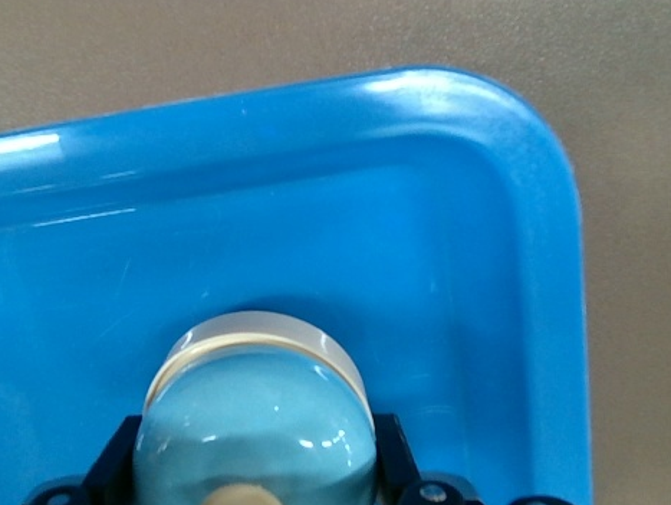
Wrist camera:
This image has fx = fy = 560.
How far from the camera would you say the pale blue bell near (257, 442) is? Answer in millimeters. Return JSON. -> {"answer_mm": 116}
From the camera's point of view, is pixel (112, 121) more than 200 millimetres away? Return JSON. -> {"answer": false}
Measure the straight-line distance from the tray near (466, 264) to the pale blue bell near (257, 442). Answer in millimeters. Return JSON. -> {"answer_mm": 72}
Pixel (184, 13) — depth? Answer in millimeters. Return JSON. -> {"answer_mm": 140}
